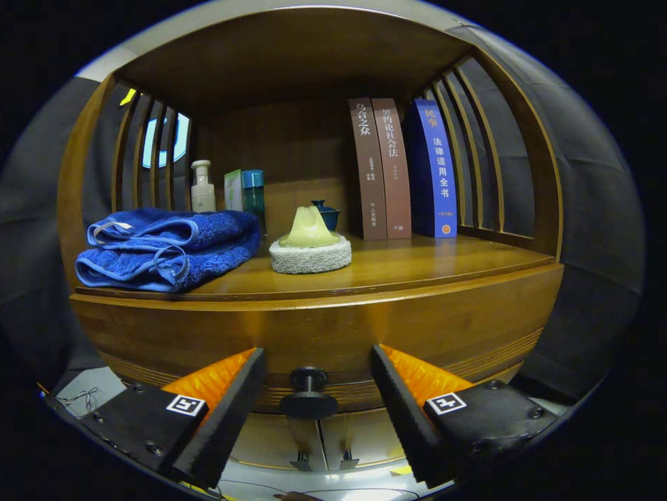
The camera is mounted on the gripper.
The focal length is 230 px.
### Looking at this photo, what's the depth of the teal bottle seen at (x=253, y=195)?
13.9 inches.

### Depth of the small dark blue cup seen at (x=328, y=211) minus depth of the folded blue towel seen at (x=168, y=247)?
Just about 9.1 inches.

### From the camera's point of view, is the spot at (x=493, y=294) or the countertop seen at (x=425, y=268) farther away?
That's the countertop seen at (x=425, y=268).

### How distant is the spot at (x=187, y=355) from the countertop seen at (x=425, y=268)?
It comes to 7.8 inches.

